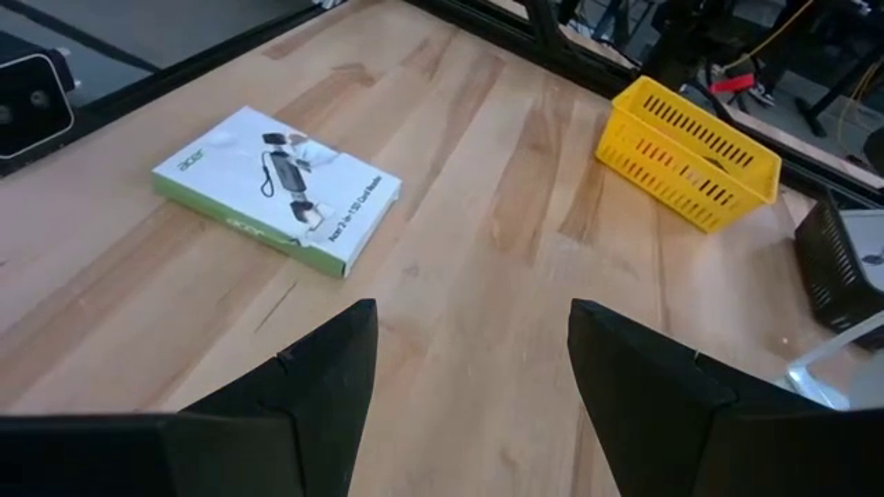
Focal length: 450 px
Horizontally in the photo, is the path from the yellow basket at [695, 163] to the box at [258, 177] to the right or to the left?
left
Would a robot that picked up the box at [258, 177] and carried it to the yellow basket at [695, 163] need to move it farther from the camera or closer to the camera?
farther
